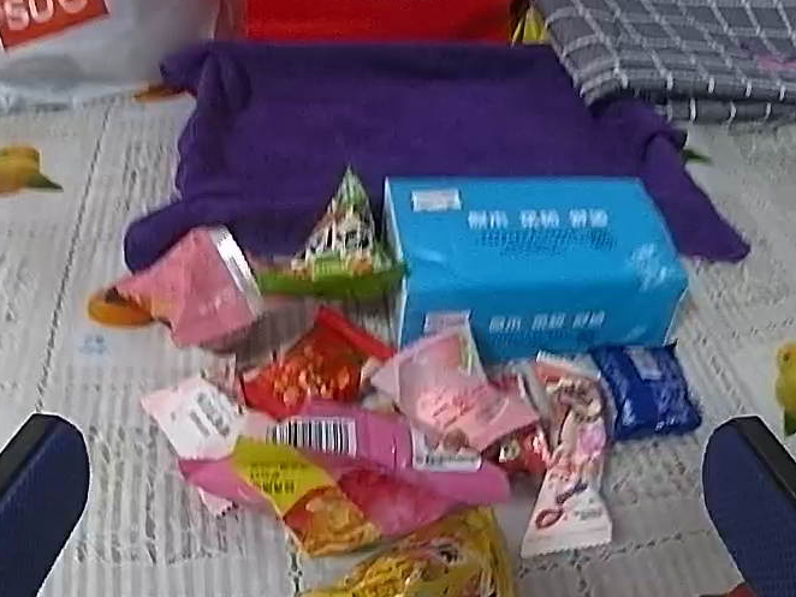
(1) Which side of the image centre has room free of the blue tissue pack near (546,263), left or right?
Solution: left
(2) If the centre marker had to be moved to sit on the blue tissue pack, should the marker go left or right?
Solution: right
